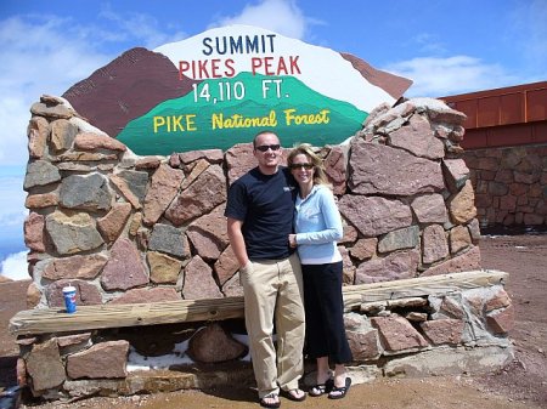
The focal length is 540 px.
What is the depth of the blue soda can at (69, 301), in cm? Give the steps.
Edges: (69, 285), (69, 313)
Physical size ≈ 17.2 cm
Apparent size = 313 − 285 = 28 px
Distance from the camera = focal length × physical size / apparent size = 540 × 17.2 / 28 = 331.7 cm
